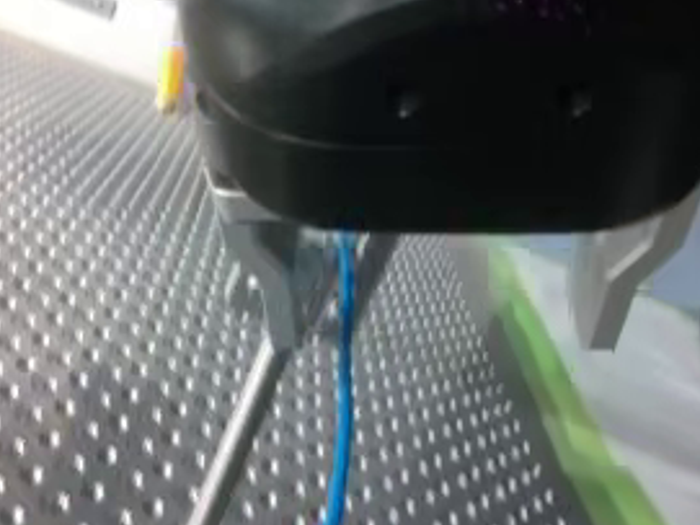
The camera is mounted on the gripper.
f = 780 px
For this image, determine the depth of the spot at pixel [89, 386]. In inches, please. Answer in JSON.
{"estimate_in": 12.3}
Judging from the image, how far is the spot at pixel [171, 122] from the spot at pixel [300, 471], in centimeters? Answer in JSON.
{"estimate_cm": 46.2}
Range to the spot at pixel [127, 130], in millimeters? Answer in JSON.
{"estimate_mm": 631}
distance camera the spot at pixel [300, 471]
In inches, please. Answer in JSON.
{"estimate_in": 12.4}
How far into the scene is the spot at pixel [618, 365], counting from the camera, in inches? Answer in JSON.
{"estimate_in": 24.3}
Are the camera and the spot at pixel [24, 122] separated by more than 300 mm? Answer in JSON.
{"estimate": true}
